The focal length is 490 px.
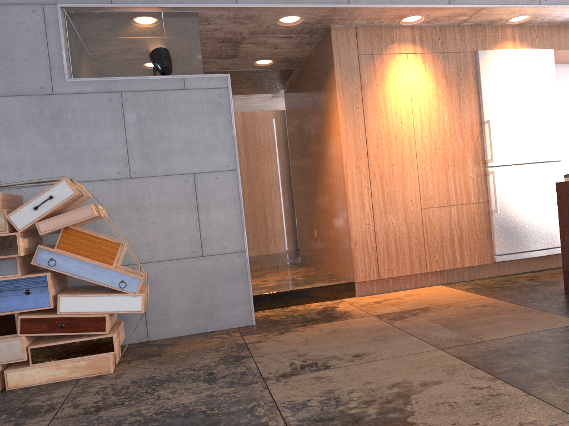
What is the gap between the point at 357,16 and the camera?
15.3 ft

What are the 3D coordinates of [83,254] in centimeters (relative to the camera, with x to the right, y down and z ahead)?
(-147, 21, 325)

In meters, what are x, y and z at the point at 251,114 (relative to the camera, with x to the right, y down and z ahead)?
(-1.00, -2.03, 9.12)

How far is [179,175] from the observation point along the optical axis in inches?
160

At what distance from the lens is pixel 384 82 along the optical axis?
16.4 feet

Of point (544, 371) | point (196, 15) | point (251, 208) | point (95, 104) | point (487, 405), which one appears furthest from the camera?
point (251, 208)

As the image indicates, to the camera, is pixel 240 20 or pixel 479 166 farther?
pixel 479 166

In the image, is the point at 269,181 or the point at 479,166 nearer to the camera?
the point at 479,166

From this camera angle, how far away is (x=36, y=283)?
3132 mm

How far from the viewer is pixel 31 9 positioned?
379cm

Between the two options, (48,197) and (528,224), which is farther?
(528,224)

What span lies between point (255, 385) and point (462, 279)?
10.7 ft

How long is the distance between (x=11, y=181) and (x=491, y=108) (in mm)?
4573

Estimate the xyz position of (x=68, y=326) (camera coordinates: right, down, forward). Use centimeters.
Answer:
(-153, 66, 317)

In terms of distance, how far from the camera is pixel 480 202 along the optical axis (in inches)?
208

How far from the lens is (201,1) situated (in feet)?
13.4

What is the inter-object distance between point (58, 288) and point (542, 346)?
3117 mm

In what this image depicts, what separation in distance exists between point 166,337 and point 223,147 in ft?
5.40

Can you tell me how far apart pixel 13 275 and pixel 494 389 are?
2.91m

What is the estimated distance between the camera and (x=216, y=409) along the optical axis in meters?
2.44

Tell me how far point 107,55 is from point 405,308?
10.7 feet

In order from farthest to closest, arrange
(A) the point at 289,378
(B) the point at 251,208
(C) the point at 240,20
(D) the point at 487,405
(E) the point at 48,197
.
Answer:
(B) the point at 251,208 > (C) the point at 240,20 > (E) the point at 48,197 > (A) the point at 289,378 > (D) the point at 487,405

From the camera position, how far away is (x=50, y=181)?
10.7ft
